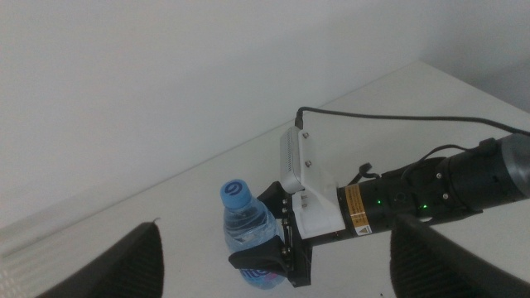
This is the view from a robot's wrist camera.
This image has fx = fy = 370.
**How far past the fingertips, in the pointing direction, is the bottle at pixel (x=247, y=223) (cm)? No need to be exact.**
24 cm

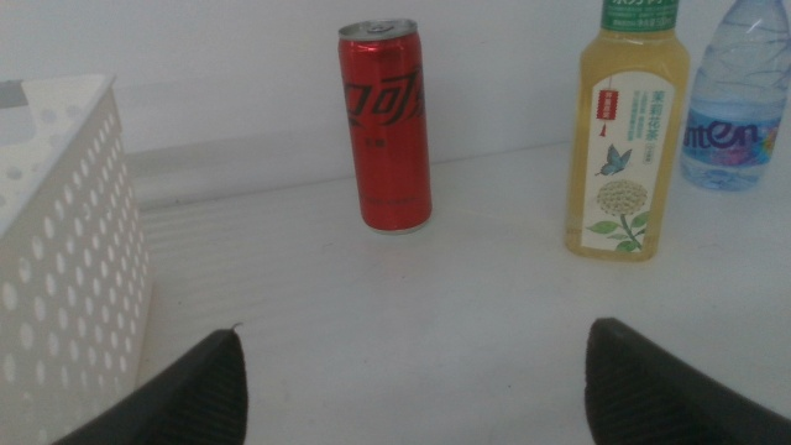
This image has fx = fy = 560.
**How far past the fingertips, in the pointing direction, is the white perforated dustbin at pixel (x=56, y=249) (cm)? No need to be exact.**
11 cm

